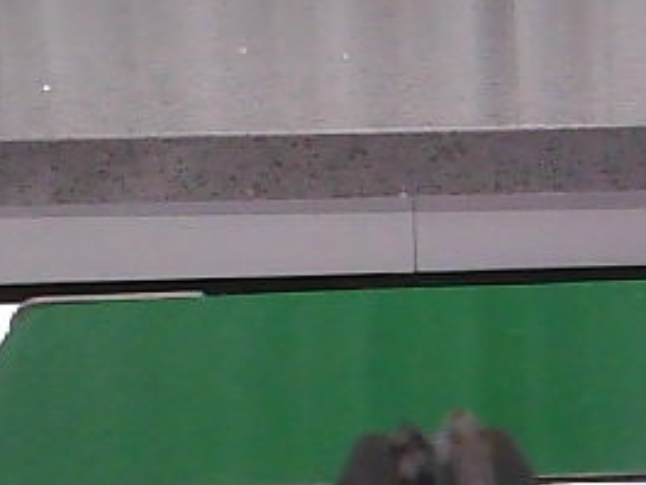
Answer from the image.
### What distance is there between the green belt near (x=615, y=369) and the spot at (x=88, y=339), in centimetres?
approx. 20.5 centimetres

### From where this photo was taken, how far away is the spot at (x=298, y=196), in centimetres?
approx. 66.6 centimetres

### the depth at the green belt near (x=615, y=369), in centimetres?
approx. 42.7 centimetres

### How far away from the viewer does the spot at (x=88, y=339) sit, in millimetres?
approx. 481 millimetres

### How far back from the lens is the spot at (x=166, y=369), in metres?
approx. 0.452 metres

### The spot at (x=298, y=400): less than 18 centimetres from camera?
no

